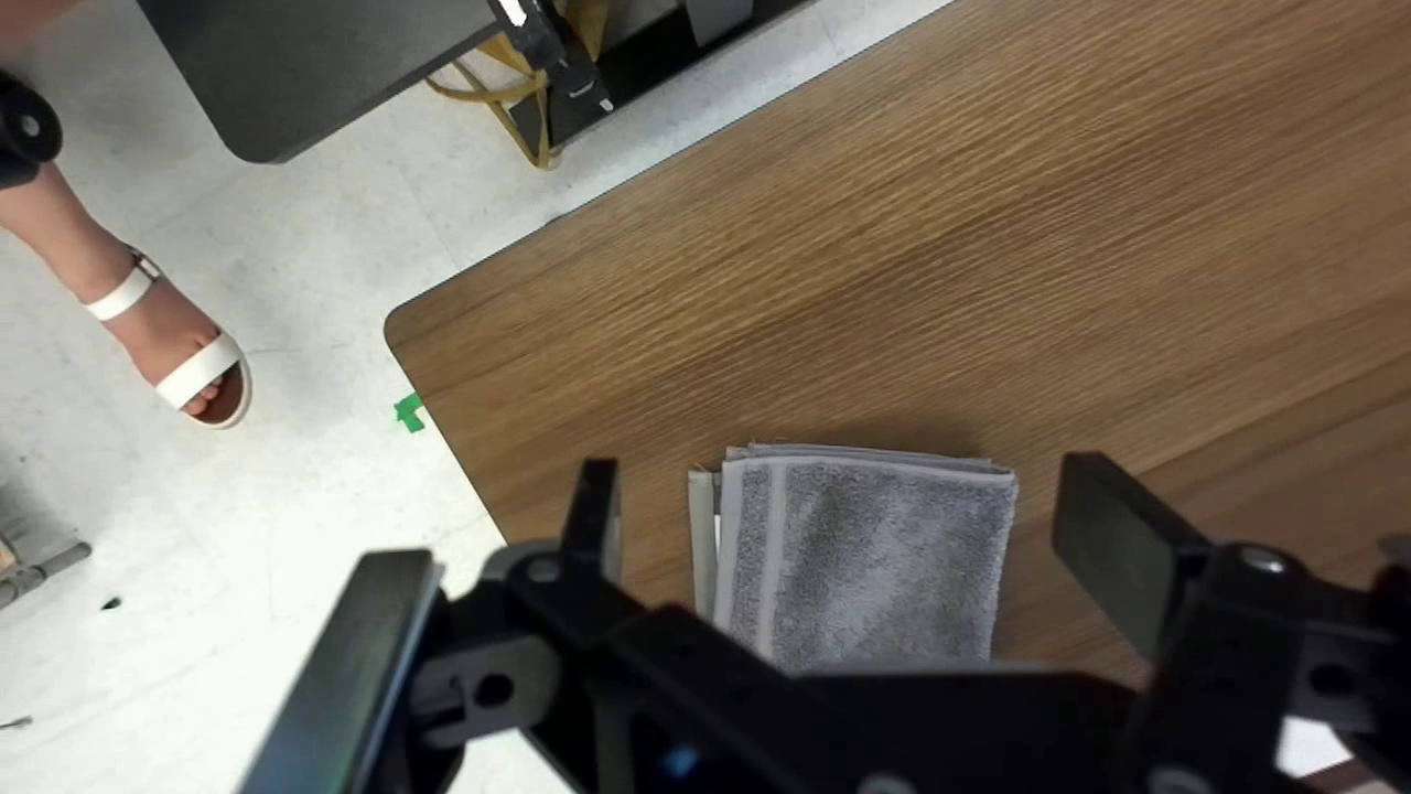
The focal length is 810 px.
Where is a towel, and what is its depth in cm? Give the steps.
Position in the image: (881, 553)
Endpoints: (716, 552), (1001, 572)
Size in the image = √((1001 - 716)² + (572 - 552)²) = 286 px
Real size ≈ 17.0 cm
Depth = focal length × real size / size in the image = 810 × 17.0 / 286 = 48.1 cm
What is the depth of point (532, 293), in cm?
47.5
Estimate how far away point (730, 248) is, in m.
0.463
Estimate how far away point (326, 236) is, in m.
1.169
